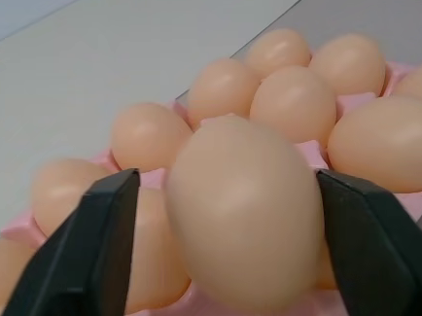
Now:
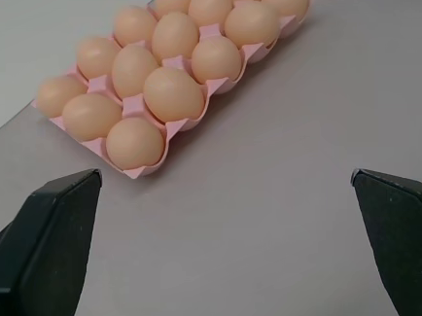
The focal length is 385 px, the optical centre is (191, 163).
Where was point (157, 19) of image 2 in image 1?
[190, 127]
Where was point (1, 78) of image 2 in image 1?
out of view
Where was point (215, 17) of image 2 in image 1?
[307, 128]
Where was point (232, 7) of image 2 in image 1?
[339, 109]
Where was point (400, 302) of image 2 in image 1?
on the gripper
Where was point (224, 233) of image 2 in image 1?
out of view
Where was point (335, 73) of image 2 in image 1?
out of view
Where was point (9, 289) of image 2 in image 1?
on the gripper
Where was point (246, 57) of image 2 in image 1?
hidden
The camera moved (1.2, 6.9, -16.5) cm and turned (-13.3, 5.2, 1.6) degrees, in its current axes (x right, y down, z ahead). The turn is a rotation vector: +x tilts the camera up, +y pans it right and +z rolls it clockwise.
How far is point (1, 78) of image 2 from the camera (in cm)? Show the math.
In image 1: out of view, so can't triangulate
Depth by eye ≈ 39.8 cm
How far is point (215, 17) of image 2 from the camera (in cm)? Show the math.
In image 1: (307, 128)
Lens distortion: small
Corrected for the turn = (307, 128) rotated by (13.3, -5.2, -1.6) degrees = (272, 33)
Disparity in x = 272 - 215 = 57 px
Pixels from centre = 272 - 191 = 81 px
Depth = (focal length * move right - pixels from centre * move ahead) / disparity = (385 * 1.2 - 81 * (-16.5)) / 57 = (462 - (-1336.5)) / 57 = 1798.5 / 57 = 31.6 cm
